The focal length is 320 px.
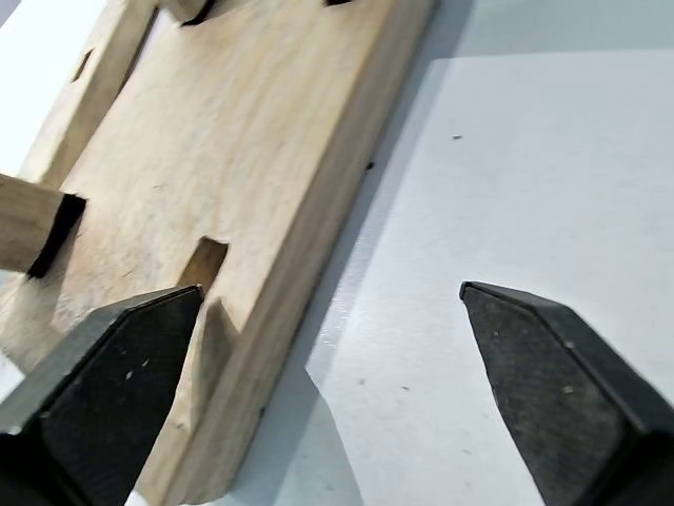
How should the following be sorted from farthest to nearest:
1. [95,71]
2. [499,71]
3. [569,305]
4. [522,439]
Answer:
[95,71] > [499,71] > [569,305] > [522,439]

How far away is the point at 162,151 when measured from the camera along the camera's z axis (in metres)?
0.147

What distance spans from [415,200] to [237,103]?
0.279 feet

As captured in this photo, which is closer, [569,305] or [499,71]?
[569,305]

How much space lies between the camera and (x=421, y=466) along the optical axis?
9.1cm

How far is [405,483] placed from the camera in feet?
0.298

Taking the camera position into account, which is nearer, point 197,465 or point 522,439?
point 522,439

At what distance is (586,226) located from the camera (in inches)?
3.87

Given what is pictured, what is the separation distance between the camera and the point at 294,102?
12.0cm

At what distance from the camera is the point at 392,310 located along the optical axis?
109 millimetres

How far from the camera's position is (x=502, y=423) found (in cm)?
8.8

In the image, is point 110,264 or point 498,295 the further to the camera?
point 110,264

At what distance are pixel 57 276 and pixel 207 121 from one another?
0.333ft

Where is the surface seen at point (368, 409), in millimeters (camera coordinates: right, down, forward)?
(11, 43, 101)

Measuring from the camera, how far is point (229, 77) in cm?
14.4

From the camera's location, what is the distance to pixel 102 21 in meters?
0.233

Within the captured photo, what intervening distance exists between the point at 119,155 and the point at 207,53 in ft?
0.227

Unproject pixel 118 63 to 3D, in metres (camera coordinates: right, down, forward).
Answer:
(-0.147, -0.142, 0.217)

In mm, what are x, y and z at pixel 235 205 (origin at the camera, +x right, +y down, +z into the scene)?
(-36, -24, 116)

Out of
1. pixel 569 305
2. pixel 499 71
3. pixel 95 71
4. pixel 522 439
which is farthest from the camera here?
pixel 95 71

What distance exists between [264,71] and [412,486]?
6.27 inches

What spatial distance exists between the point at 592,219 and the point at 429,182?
0.052m
